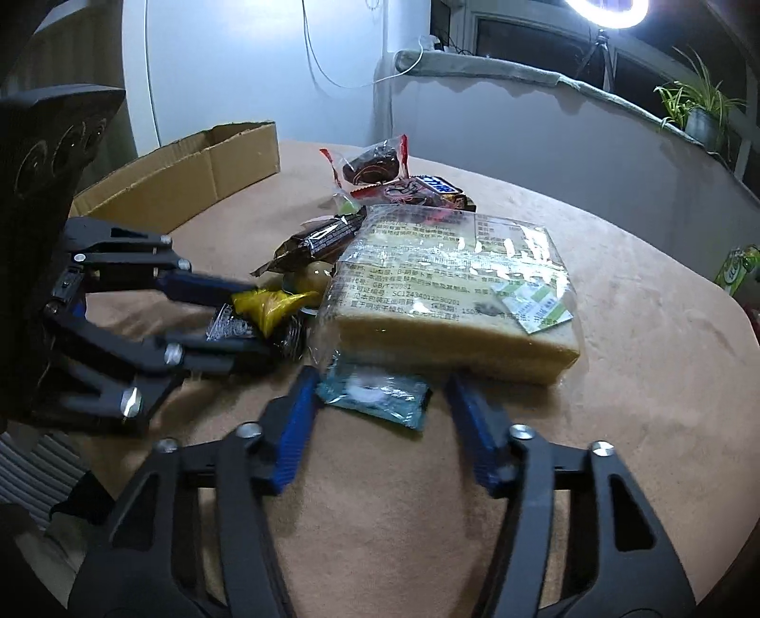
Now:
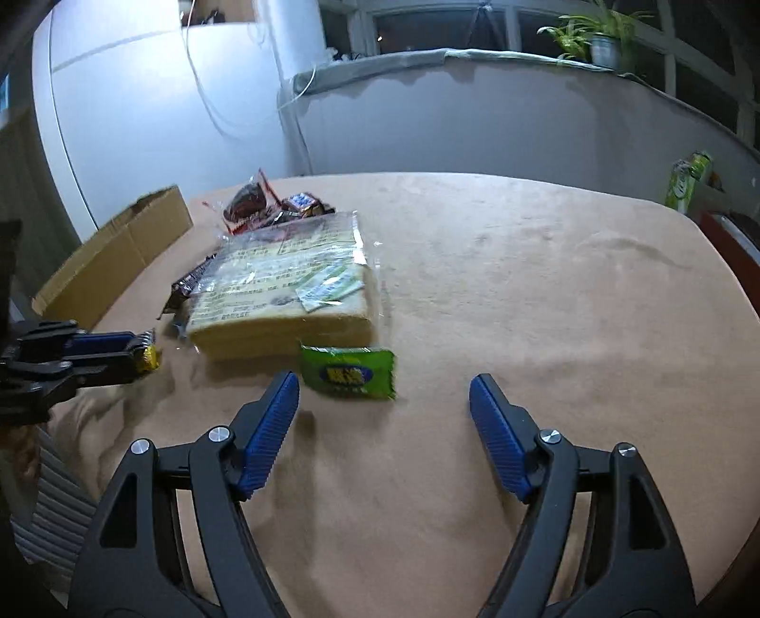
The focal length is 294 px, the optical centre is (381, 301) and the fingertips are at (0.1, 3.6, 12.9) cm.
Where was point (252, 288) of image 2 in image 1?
[450, 282]
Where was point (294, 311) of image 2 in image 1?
[511, 329]
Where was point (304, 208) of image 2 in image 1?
[446, 195]
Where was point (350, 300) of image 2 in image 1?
[565, 331]
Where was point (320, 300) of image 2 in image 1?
[538, 323]
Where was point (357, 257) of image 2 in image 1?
[562, 282]
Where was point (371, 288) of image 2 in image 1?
[575, 321]
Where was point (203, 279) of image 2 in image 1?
[358, 245]
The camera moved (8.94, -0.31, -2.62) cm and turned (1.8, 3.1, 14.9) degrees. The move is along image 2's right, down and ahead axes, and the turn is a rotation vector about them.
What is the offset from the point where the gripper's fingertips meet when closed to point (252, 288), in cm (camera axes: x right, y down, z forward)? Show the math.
Match in image 1: (450, 282)
Lens distortion: small
Without the rotation = (450, 282) rotated by (-1.8, -3.1, -14.9) degrees = (428, 276)
Shift in x = 428 - 252 = 176 px
Pixels from centre = 428 - 381 = 47 px
Depth = (focal length * move right - pixels from centre * move ahead) / shift = (294 * 8.94 - 47 * (-2.62)) / 176 = (2628.36 - (-123.14)) / 176 = 2751.5 / 176 = 15.6 cm
Right of the camera ~ -7.3 cm
Down from the camera ~ -0.8 cm
From the fingertips = (right, down, depth) - fingertips = (-7.3, -0.8, 15.6) - (0.1, 3.6, 12.9) = (-7.4, -4.4, 2.7) cm
Between the fingers? no
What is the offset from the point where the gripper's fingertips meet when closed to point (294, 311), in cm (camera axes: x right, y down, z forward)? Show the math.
Match in image 1: (511, 329)
Lens distortion: small
Without the rotation = (511, 329) rotated by (-1.8, -3.1, -14.9) degrees = (497, 306)
Shift in x = 497 - 294 = 203 px
Pixels from centre = 497 - 381 = 116 px
Depth = (focal length * move right - pixels from centre * move ahead) / shift = (294 * 8.94 - 116 * (-2.62)) / 203 = (2628.36 - (-303.92)) / 203 = 2932.28 / 203 = 14.4 cm
Right of the camera = (x - centre x) * depth / focal length = (294 - 381) * 14.4 / 294 = -4.3 cm
Down from the camera = (y - centre y) * depth / focal length = (311 - 301) * 14.4 / 294 = 0.5 cm
From the fingertips = (right, down, depth) - fingertips = (-4.3, 0.5, 14.4) - (0.1, 3.6, 12.9) = (-4.4, -3.1, 1.5) cm
Between the fingers? no
